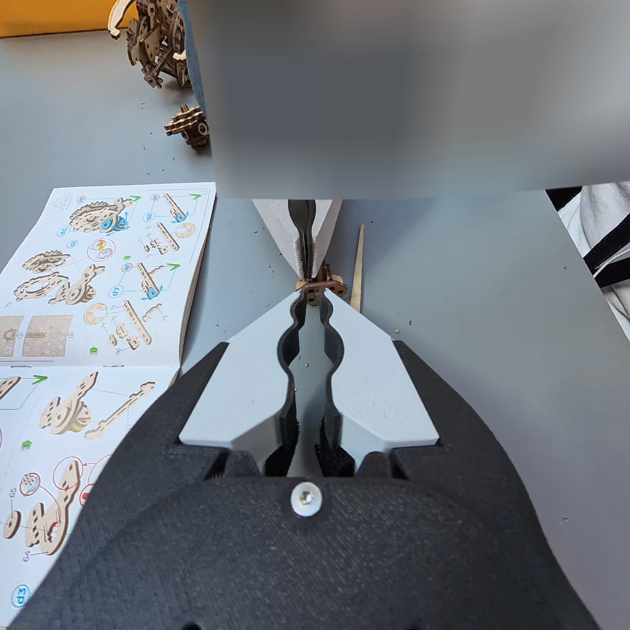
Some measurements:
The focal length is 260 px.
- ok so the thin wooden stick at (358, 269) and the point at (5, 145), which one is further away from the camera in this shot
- the point at (5, 145)
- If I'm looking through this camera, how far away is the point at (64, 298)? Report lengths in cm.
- approximately 17.7 cm
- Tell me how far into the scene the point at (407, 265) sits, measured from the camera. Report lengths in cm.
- approximately 18.3 cm
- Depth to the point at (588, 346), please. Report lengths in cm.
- approximately 15.5 cm
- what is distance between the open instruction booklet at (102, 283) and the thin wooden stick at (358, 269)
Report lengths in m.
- approximately 0.176 m
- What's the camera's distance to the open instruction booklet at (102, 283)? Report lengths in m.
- approximately 0.182 m
